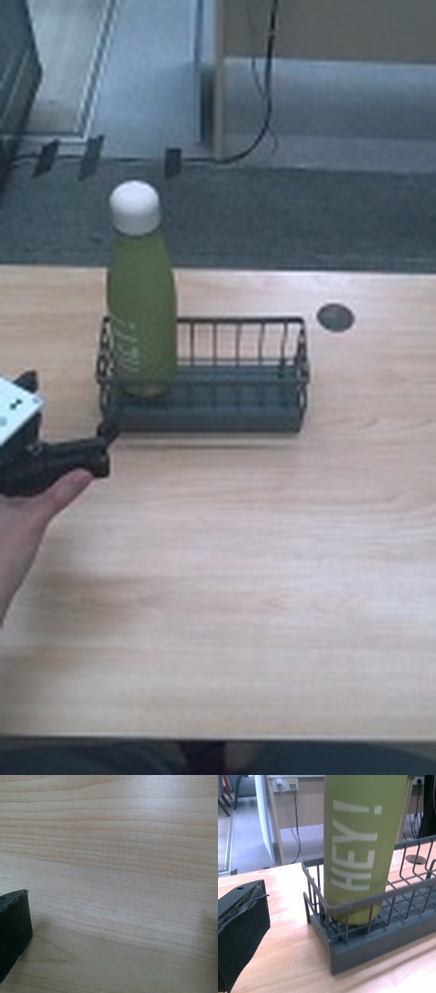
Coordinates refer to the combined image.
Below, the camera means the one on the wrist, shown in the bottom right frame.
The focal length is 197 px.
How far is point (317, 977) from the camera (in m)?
0.225
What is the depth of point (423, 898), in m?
0.285
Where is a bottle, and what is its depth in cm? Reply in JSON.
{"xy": [361, 843], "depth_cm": 16.3}
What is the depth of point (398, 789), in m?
0.149
